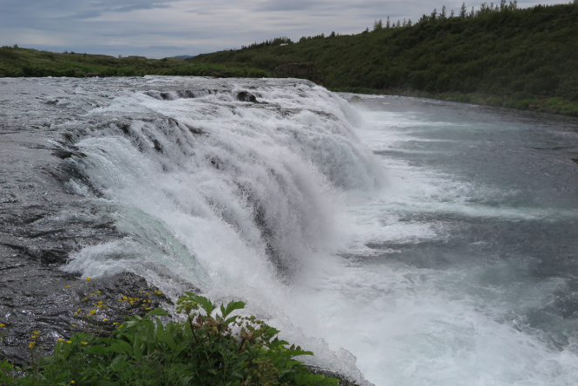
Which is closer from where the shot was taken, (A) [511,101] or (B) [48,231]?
(B) [48,231]

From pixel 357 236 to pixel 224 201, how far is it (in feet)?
10.4

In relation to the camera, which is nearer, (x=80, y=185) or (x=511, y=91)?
(x=80, y=185)

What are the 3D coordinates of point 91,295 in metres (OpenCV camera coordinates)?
(-1.60, 0.83, 3.45)

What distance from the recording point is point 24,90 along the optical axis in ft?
46.3

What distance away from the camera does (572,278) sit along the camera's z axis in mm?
7058

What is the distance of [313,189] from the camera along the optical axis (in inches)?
363

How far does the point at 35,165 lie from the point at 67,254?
273cm

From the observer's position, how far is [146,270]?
389 centimetres

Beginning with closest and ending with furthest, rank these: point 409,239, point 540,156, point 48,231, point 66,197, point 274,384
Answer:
point 274,384
point 48,231
point 66,197
point 409,239
point 540,156

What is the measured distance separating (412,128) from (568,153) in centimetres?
731

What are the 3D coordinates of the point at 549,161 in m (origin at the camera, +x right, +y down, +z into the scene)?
(8.63, -1.03, 14.53)

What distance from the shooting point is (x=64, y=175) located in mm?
5801

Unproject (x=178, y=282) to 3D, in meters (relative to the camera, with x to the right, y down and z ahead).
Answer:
(-1.01, 0.81, 3.90)

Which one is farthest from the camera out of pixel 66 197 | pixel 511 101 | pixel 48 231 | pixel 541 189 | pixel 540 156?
pixel 511 101

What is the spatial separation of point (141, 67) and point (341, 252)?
3016 cm

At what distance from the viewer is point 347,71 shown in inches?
2163

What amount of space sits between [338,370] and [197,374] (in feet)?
5.16

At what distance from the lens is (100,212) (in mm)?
4933

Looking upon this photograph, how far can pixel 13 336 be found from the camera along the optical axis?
285 cm

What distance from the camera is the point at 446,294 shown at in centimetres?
645

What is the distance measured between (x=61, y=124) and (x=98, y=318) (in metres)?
6.70

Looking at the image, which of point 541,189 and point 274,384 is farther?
point 541,189
